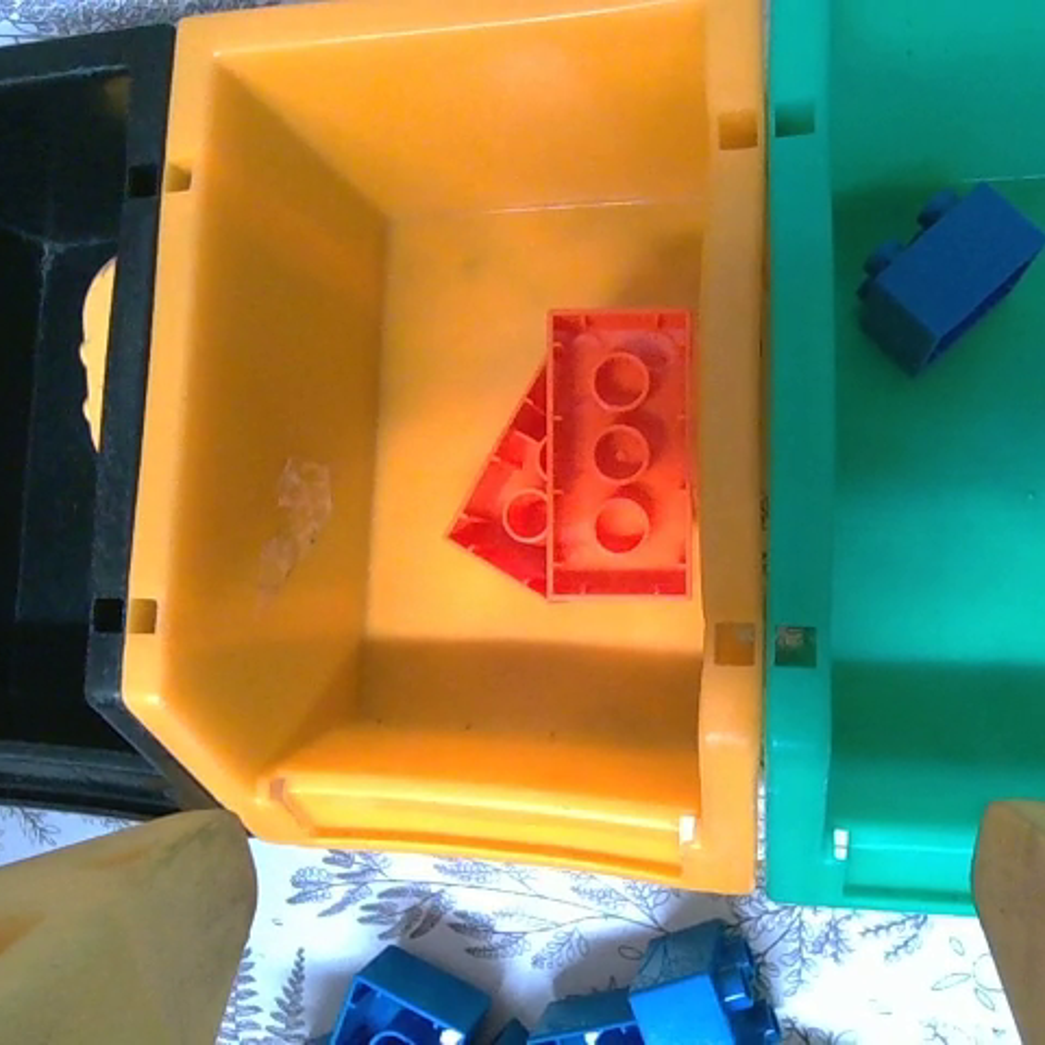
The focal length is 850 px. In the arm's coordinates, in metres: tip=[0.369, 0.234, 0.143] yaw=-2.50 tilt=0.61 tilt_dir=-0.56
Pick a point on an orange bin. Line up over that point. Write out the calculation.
Orange bin: pixel (406, 179)
Where the gripper would land: (685, 767)
Offset right in the picture ≈ -0.075 m
Offset up in the picture ≈ 0.138 m
Picture right, in the arm's axes = (cos(yaw), sin(yaw)) = (cos(-2.50), sin(-2.50)) = (-0.801, -0.598)
Picture up, in the arm's axes = (-sin(yaw), cos(yaw)) = (0.598, -0.801)
Move = offset right · picture right + offset up · picture up = -0.075 · (-0.801, -0.598) + 0.138 · (0.598, -0.801) = (0.143, -0.066) m
Goal = tip + move = (0.369, 0.234) + (0.143, -0.066) = (0.512, 0.168) m
Length of the move = √(0.143² + (-0.066)²) = 0.157 m
Lined up before the move (within 0.02 m)? 0.157 ≥ 0.02, so no
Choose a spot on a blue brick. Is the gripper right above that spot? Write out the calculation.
Blue brick: pixel (928, 288)
Where the gripper would land: (685, 767)
Offset right in the picture ≈ 0.049 m
Offset up in the picture ≈ 0.093 m
Picture right, in the arm's axes = (cos(yaw), sin(yaw)) = (cos(-2.50), sin(-2.50)) = (-0.801, -0.598)
Picture up, in the arm's axes = (-sin(yaw), cos(yaw)) = (0.598, -0.801)
Move = offset right · picture right + offset up · picture up = 0.049 · (-0.801, -0.598) + 0.093 · (0.598, -0.801) = (0.016, -0.104) m
Goal = tip + move = (0.369, 0.234) + (0.016, -0.104) = (0.385, 0.130) m
Length of the move = √(0.016² + (-0.104)²) = 0.105 m
Lined up (within 0.02 m)? 0.105 ≥ 0.02, so no
